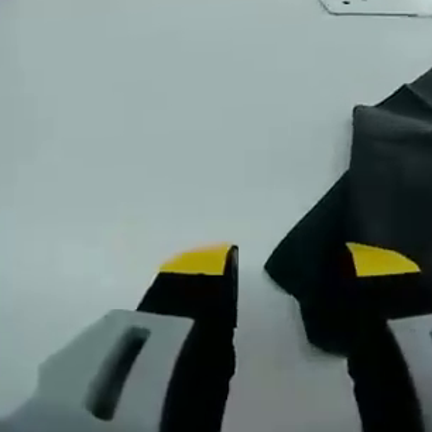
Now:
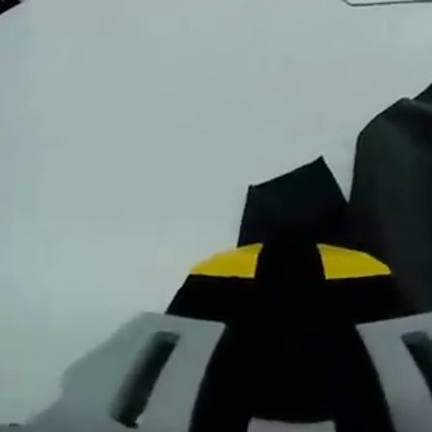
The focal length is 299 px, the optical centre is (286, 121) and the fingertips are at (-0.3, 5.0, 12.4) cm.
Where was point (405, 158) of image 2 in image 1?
[360, 157]
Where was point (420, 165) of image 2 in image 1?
[372, 166]
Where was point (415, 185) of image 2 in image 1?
[366, 181]
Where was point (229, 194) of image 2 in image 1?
[209, 188]
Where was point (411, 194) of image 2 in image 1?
[362, 188]
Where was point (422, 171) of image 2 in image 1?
[374, 172]
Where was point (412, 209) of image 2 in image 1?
[362, 201]
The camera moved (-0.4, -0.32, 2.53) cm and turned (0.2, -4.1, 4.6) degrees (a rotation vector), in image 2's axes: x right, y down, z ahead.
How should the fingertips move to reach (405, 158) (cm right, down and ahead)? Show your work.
Match in image 1: (360, 157)
Lens distortion: too large to triangulate
Depth ≈ 15.2 cm
Right of the camera ≈ 6.5 cm
Down from the camera ≈ 2.0 cm
Offset = (right, down, depth) - fingertips = (6.5, 2.0, 15.2) - (-0.3, 5.0, 12.4) = (6.8, -3.0, 2.8) cm
Between the fingers? no
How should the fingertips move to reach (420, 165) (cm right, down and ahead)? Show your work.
Match in image 1: (372, 166)
Lens distortion: too large to triangulate
Depth ≈ 14.8 cm
Right of the camera ≈ 7.2 cm
Down from the camera ≈ 2.4 cm
Offset = (right, down, depth) - fingertips = (7.2, 2.4, 14.8) - (-0.3, 5.0, 12.4) = (7.5, -2.6, 2.4) cm
Between the fingers? no
